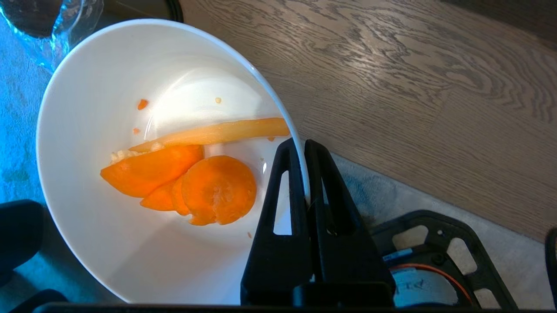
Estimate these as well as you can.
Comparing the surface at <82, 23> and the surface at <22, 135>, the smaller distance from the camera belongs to the surface at <82, 23>.
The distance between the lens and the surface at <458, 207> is 29 in.
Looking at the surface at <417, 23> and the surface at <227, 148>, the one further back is the surface at <417, 23>.
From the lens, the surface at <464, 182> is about 29 in away.
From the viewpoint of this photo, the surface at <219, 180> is 5 in away.
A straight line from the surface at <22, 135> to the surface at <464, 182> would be 55 in long.
